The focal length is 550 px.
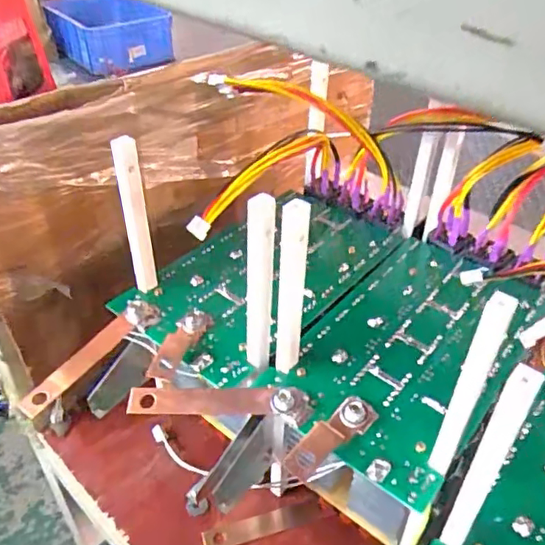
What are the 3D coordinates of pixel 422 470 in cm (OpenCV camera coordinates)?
(8.7, 11.5, 32.1)

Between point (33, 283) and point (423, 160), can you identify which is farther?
point (423, 160)

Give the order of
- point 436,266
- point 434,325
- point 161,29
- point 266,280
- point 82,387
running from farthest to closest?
point 161,29 → point 82,387 → point 436,266 → point 434,325 → point 266,280

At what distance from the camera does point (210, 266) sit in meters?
0.466

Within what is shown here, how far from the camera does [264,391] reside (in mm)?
359

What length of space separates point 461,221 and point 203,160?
0.828ft

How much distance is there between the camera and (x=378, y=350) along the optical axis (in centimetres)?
39.4

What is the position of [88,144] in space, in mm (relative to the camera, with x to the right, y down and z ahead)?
(-144, -100, 433)

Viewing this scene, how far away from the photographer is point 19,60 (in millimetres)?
1666

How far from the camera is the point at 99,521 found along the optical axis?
468 mm

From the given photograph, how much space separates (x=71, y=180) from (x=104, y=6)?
2.386 meters

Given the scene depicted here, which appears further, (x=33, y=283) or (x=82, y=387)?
(x=82, y=387)

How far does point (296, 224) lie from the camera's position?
12.11 inches

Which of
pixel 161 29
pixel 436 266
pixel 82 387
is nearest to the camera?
pixel 436 266

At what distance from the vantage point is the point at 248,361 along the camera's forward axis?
1.269 feet

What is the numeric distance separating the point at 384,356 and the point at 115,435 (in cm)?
28.4

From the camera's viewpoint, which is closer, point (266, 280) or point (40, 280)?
point (266, 280)

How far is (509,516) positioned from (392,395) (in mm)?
96

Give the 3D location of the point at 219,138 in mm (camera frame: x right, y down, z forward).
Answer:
(-53, -132, 546)

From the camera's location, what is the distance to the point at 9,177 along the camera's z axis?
39.5 cm

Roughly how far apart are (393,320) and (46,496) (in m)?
0.806

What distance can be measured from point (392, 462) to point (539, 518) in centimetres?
8.1

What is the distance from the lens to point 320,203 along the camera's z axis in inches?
21.52
